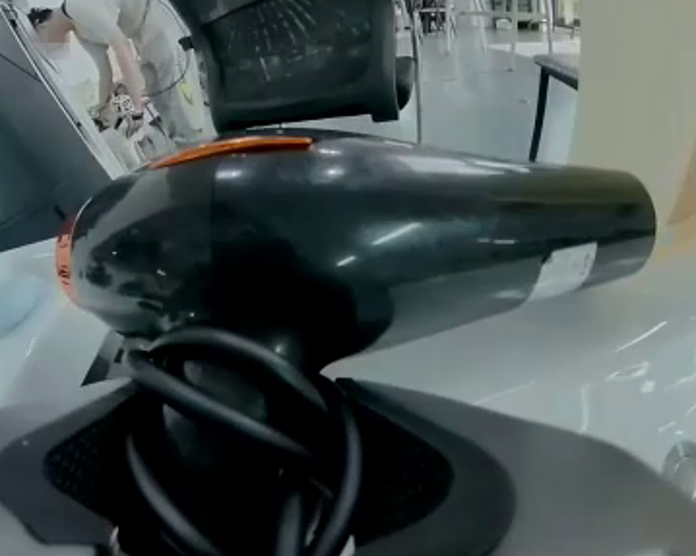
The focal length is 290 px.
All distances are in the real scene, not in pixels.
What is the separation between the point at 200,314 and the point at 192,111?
1648 millimetres

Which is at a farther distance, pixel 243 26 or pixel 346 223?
pixel 243 26

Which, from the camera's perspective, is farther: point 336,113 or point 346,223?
point 336,113

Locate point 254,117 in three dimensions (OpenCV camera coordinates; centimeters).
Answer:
(-20.1, -38.2, 60.3)

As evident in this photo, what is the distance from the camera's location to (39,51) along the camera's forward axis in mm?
359

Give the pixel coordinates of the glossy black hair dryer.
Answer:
(357, 247)

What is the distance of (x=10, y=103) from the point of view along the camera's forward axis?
0.278m

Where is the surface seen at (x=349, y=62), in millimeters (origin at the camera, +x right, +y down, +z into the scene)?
(31, -422, 507)

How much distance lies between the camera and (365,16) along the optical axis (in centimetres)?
44.5

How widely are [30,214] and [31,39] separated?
0.559m

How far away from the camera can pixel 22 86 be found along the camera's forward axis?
0.302 meters

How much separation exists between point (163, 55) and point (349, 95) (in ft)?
4.019

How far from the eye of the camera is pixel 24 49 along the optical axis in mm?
290

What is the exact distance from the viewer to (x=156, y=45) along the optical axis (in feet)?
3.066

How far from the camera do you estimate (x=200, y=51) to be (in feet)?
1.715

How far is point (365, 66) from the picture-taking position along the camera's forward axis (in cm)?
50.6

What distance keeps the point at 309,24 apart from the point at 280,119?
217mm
